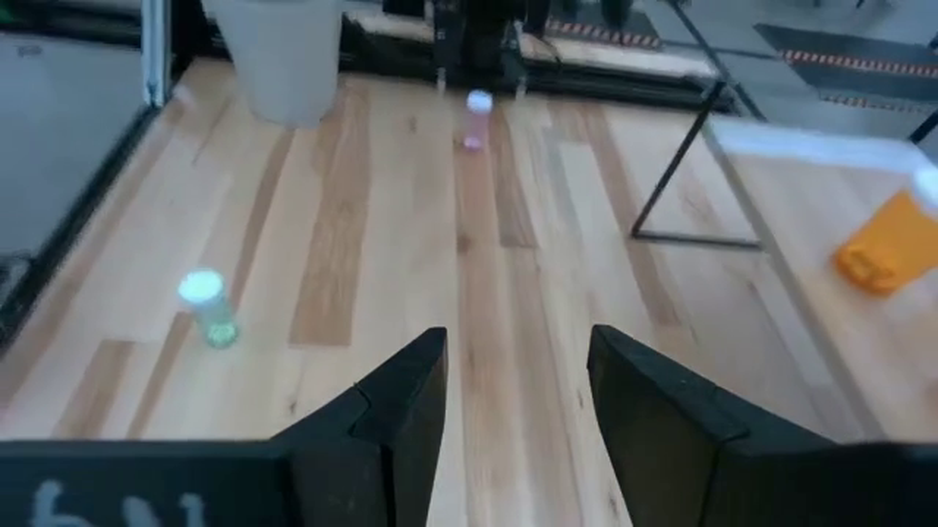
With the gripper as reference, the orange bottle @ [887, 255] sits to the right.
Aligning the TCP with the white cap @ [202, 286] requires a shift to the left.
